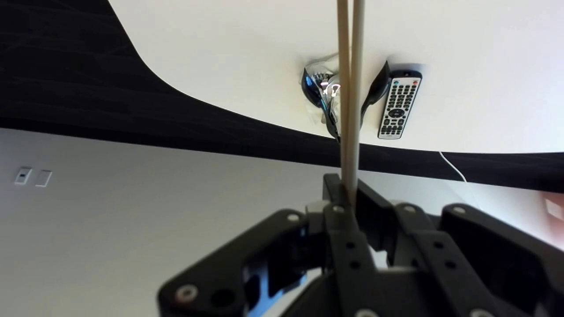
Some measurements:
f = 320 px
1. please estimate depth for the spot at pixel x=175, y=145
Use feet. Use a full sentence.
The distance between the camera and the spot at pixel x=175, y=145 comes out to 9.1ft.
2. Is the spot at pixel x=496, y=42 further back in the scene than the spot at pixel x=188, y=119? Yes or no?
No.
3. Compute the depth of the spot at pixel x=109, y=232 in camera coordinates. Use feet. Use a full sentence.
The spot at pixel x=109, y=232 has a depth from the camera of 8.1ft.
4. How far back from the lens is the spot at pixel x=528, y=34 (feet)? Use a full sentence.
From the lens, the spot at pixel x=528, y=34 is about 1.6ft away.
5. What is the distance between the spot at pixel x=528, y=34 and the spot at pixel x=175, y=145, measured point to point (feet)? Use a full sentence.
The actual distance between the spot at pixel x=528, y=34 and the spot at pixel x=175, y=145 is close to 8.7ft.
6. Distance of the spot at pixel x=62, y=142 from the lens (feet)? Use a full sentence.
The spot at pixel x=62, y=142 has a depth from the camera of 8.9ft.
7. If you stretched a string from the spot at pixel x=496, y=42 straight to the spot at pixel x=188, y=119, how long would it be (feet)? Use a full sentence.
Going straight from the spot at pixel x=496, y=42 to the spot at pixel x=188, y=119 covers 7.2ft.
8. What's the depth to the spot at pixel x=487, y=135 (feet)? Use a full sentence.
The z-distance from the camera to the spot at pixel x=487, y=135 is 2.4ft.
